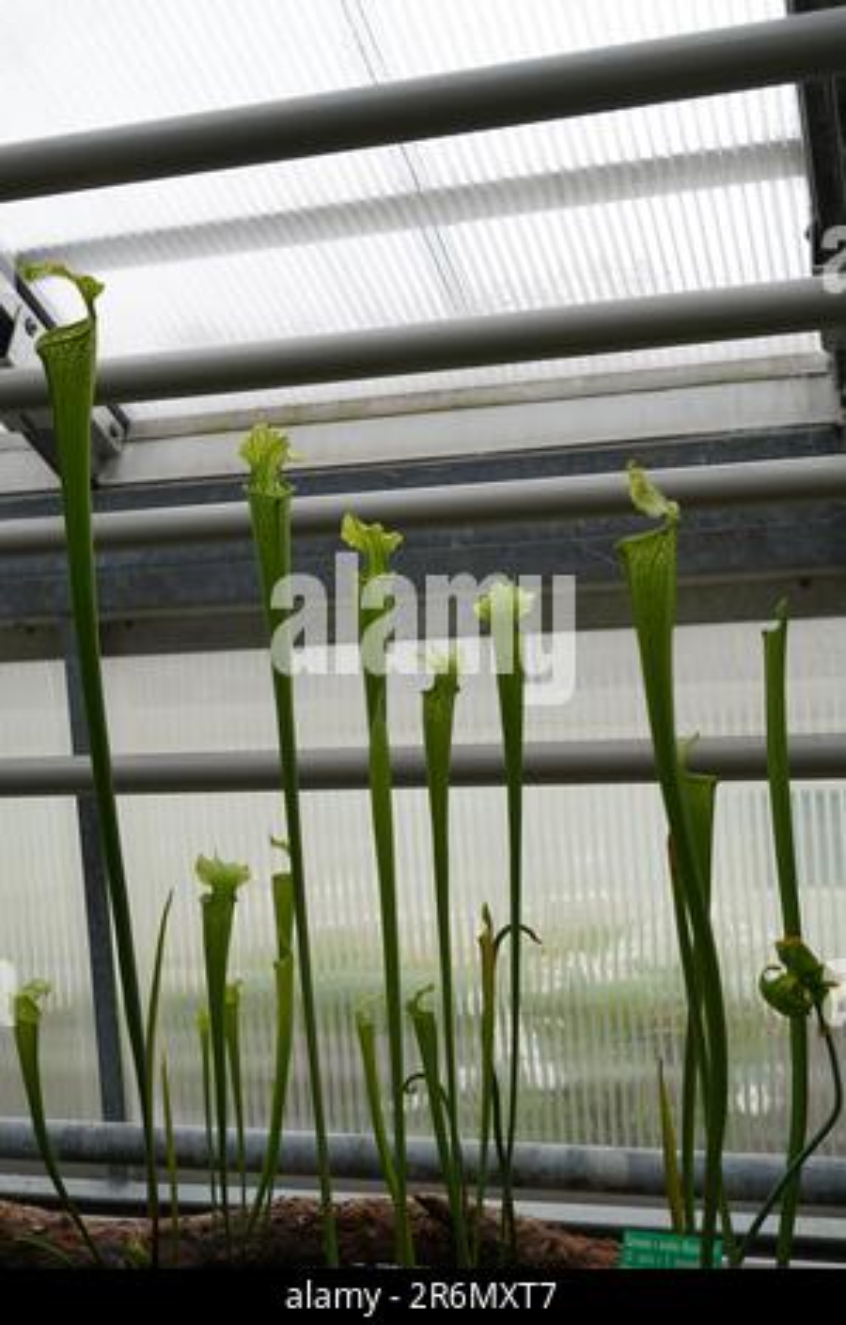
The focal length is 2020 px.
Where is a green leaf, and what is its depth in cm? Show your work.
Pixel: (83, 601)
Opposite edges: (57, 263), (150, 1210)
Size in pixels = sqrt((150 - 57)**2 + (1210 - 263)**2) = 952 px
Physical size ~ 70.9 cm
Depth = focal length * physical size / size in pixels = 2020 * 70.9 / 952 = 150.4 cm
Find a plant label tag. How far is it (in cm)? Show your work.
Pixel: (664, 1250)
Opposite edges: (624, 1250), (720, 1253)
Size in pixels = sqrt((720 - 624)**2 + (1253 - 1250)**2) = 96 px
Physical size ~ 7.4 cm
Depth = focal length * physical size / size in pixels = 2020 * 7.4 / 96 = 155.7 cm
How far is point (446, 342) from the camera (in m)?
1.87
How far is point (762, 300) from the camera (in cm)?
177.5
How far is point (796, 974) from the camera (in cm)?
147.5
